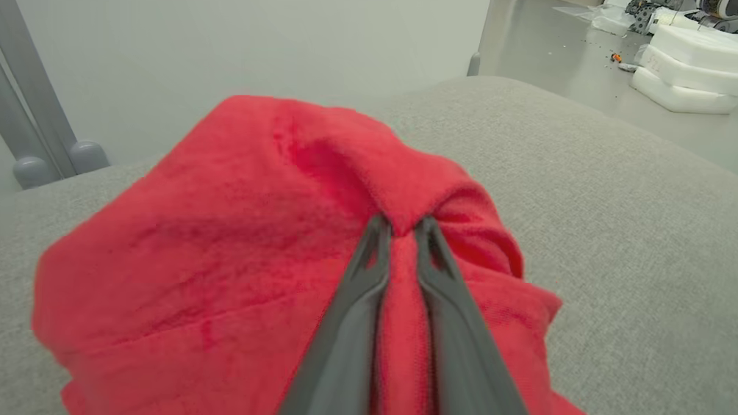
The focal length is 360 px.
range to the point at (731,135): 62 in.
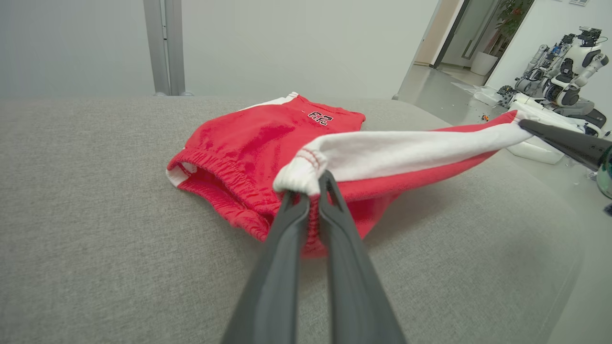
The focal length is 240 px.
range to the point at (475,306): 8 in.
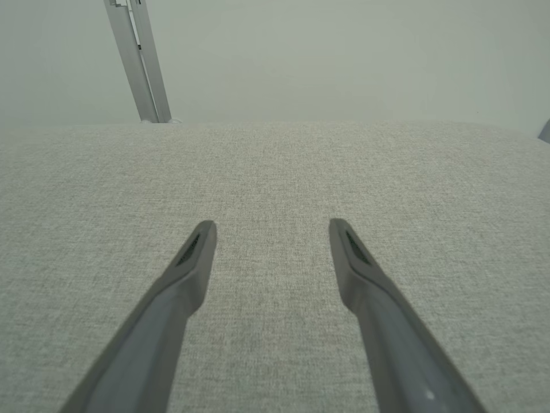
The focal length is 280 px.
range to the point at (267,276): 6 in.
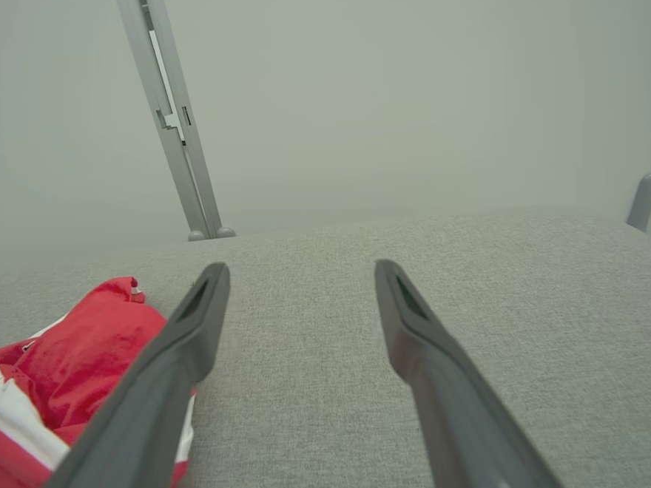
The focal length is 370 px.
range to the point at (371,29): 25 in.
